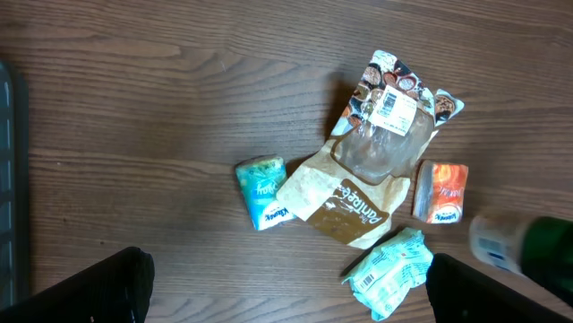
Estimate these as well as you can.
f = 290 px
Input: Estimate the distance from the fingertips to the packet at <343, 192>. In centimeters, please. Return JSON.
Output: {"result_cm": 22.0}
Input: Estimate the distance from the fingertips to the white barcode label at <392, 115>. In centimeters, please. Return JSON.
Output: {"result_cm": 24.3}
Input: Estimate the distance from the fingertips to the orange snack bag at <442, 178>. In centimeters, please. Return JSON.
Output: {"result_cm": 31.8}
